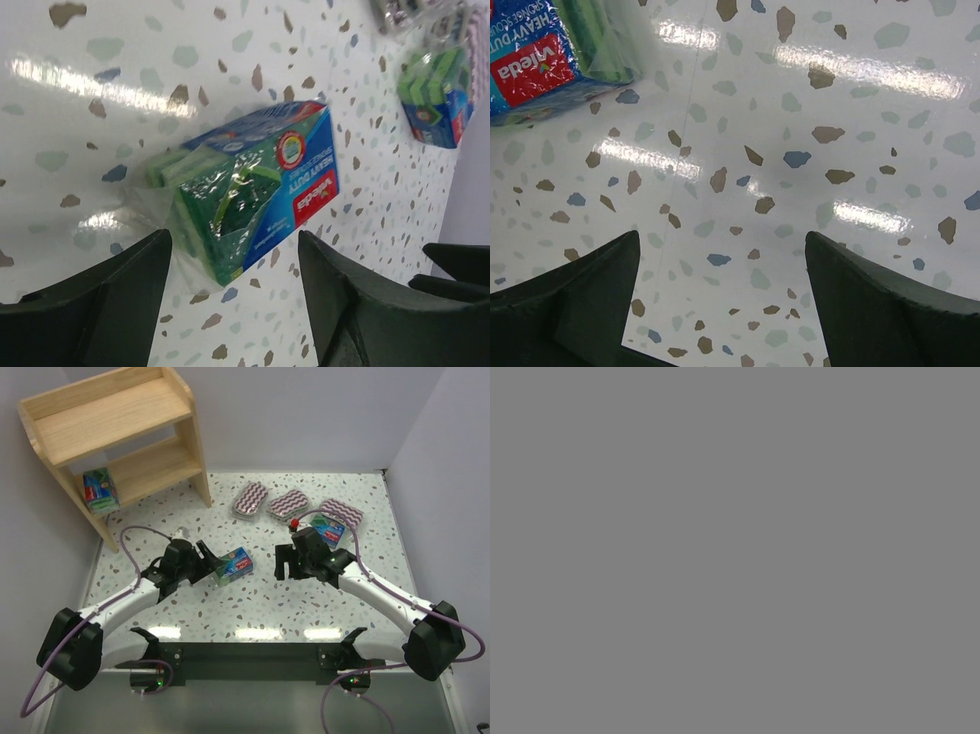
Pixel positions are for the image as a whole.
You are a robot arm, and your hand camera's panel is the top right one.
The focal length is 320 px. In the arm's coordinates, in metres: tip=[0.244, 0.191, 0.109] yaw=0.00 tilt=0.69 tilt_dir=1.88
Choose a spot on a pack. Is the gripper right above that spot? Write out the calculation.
Pack: at (522, 56)
Where the gripper would land: (754, 196)
Offset right in the image ≈ -0.127 m
Offset up in the image ≈ 0.091 m
Image right, in the arm's axes = (cos(yaw), sin(yaw)) = (cos(0.00), sin(0.00)) = (1.000, 0.000)
Image up, in the arm's axes = (-sin(yaw), cos(yaw)) = (0.000, 1.000)
Move = offset right * image right + offset up * image up = -0.127 * (1.000, 0.000) + 0.091 * (0.000, 1.000) = (-0.127, 0.091) m
Target = tip + move = (0.244, 0.191) + (-0.127, 0.091) = (0.117, 0.282) m
Length of the move = sqrt((-0.127)^2 + 0.091^2) = 0.156 m
Lined up (within 0.02 m)? 0.156 >= 0.02, so no
